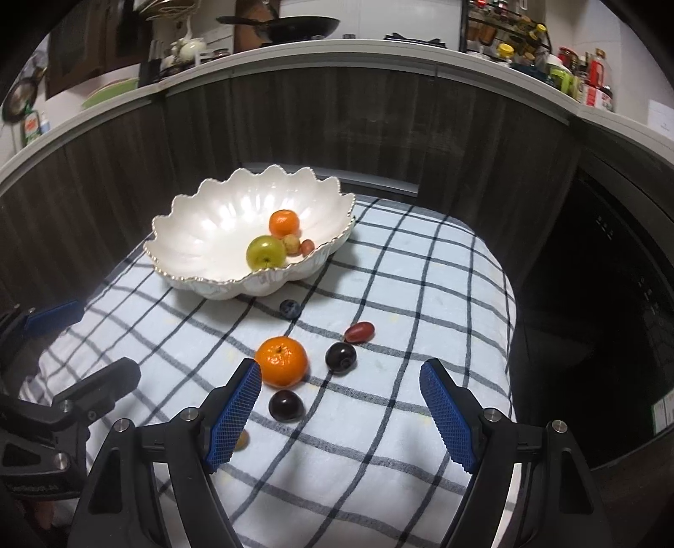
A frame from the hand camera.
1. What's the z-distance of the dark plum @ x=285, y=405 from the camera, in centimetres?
18.4 cm
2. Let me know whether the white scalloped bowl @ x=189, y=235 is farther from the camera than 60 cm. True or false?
False
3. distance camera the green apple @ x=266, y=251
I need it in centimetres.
27.8 cm
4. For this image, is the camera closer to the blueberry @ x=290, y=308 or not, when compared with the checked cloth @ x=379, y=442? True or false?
False
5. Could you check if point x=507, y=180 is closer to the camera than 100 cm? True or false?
True
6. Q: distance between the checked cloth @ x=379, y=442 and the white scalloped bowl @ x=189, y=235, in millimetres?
365 mm
